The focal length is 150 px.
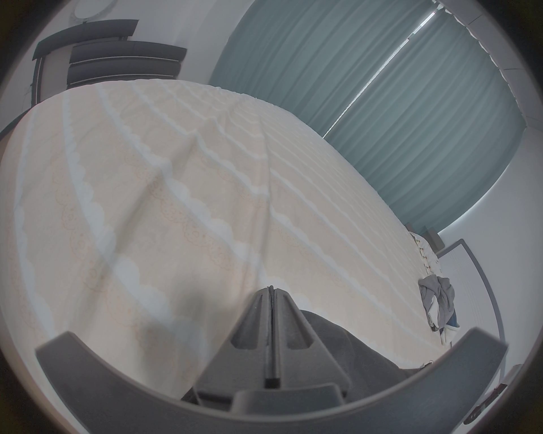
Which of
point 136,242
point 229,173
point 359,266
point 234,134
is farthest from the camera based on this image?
point 234,134

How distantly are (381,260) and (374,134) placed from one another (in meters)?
1.39

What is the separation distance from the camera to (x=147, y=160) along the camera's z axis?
4.70 inches

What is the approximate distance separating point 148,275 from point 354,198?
1.649 ft

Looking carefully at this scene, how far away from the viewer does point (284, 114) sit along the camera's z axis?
751 millimetres

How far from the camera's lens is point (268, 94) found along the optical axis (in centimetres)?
136.4

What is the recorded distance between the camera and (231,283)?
105 mm

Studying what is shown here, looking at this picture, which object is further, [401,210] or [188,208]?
[401,210]

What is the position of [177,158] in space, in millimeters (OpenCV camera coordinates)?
(-103, -65, 139)

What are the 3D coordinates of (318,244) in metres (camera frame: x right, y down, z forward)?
(0.064, 0.037, 0.191)

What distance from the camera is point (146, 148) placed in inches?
5.03

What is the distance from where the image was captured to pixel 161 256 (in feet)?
0.29

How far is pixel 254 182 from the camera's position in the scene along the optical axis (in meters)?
0.19

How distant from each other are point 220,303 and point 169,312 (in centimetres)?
3.5

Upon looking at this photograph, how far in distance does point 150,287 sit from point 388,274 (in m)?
0.41

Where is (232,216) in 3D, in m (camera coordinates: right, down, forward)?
(-0.038, 0.000, 0.142)

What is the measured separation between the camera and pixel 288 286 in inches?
5.14

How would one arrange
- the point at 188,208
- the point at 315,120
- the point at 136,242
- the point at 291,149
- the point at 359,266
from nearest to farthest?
the point at 136,242 < the point at 188,208 < the point at 359,266 < the point at 291,149 < the point at 315,120

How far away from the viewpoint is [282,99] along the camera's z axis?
4.352 ft

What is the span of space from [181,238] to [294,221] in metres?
0.14

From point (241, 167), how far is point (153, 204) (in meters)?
0.13

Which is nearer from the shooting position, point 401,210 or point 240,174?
point 240,174
